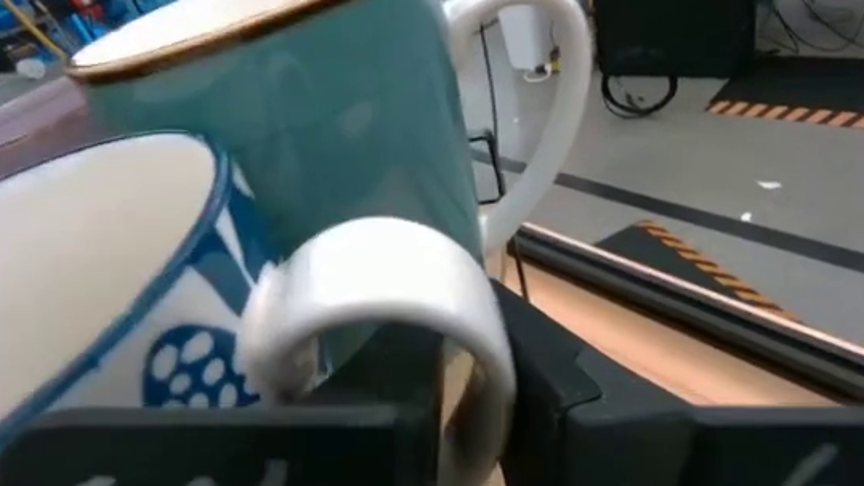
Q: Check whether the teal mug at (x=290, y=108) sits less than 4.1 in away from the jaw tips.
A: yep
